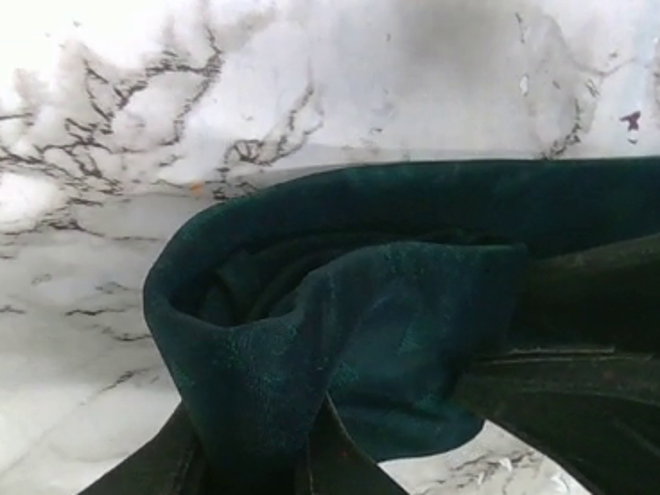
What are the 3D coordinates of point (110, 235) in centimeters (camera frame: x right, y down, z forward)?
(-5.3, -0.3, 16.8)

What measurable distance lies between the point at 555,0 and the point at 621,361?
0.10 metres

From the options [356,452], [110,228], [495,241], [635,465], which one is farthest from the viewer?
[495,241]

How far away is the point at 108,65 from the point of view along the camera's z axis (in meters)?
0.16

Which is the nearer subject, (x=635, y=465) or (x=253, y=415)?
(x=253, y=415)

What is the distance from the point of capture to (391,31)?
177 millimetres

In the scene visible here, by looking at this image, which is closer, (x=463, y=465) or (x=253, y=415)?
(x=253, y=415)

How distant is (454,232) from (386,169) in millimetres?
25

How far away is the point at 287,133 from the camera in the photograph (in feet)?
0.58

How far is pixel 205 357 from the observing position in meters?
0.11

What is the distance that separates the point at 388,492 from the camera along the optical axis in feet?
0.28

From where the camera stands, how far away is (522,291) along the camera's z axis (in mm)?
187

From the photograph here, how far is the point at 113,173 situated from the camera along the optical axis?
16.4 cm

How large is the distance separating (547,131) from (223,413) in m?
0.13

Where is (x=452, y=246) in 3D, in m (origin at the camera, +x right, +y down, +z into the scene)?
(0.030, 0.000, 0.174)

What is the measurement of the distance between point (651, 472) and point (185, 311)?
0.340 ft

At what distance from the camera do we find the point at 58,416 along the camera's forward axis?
0.18 meters
